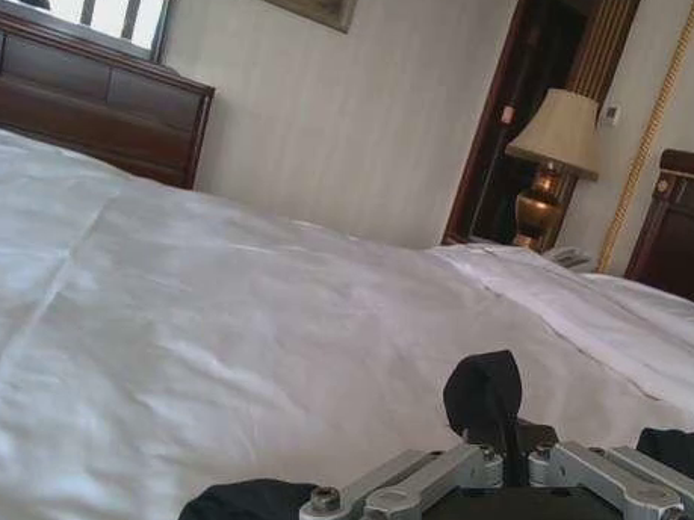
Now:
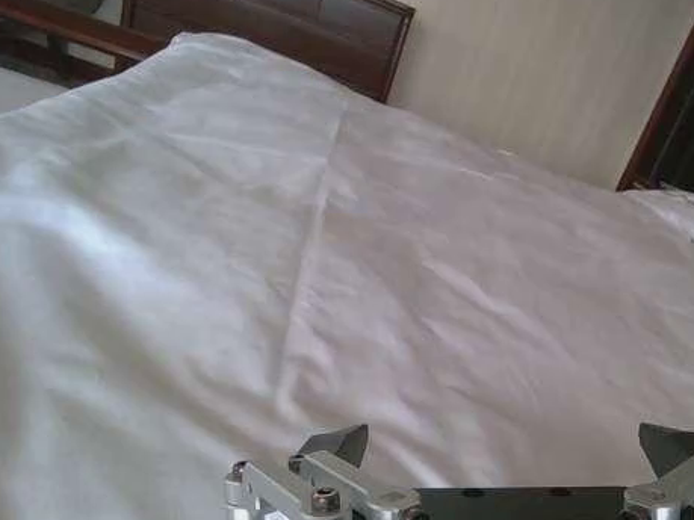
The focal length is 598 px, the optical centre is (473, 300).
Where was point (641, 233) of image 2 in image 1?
[426, 287]
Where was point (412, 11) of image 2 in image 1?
[211, 90]
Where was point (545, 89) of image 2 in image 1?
[359, 158]
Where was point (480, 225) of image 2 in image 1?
[240, 299]
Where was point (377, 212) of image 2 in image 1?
[118, 299]
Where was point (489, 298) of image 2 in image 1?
[225, 368]
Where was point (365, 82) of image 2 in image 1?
[169, 162]
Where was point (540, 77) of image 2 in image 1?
[353, 147]
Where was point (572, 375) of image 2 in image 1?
[299, 427]
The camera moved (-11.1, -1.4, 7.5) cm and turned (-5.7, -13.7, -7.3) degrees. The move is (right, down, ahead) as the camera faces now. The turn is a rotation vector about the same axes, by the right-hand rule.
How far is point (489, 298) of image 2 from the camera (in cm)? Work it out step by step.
In image 1: (225, 368)
Lens distortion: small
With the camera's turn undone = (225, 368) rotated by (5.7, 13.7, 7.3) degrees = (378, 285)
Parallax in x = 378 − 489 = -111 px
Pixels from centre = 378 − 473 = -95 px
Depth = (focal length × move right − pixels from centre × move ahead) / parallax = (598 × (-11.1) − (-95) × 7.5) / (-111) = (-6637.8 − (-712.5)) / (-111) = -5925.3 / (-111) = 53.4 cm
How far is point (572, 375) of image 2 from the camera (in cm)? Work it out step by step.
In image 1: (299, 427)
Lens distortion: small
With the camera's turn undone = (299, 427) rotated by (5.7, 13.7, 7.3) degrees = (438, 349)
Parallax in x = 438 − 572 = -134 px
Pixels from centre = 438 − 473 = -35 px
Depth = (focal length × move right − pixels from centre × move ahead) / parallax = (598 × (-11.1) − (-35) × 7.5) / (-134) = (-6637.8 − (-262.5)) / (-134) = -6375.3 / (-134) = 47.6 cm
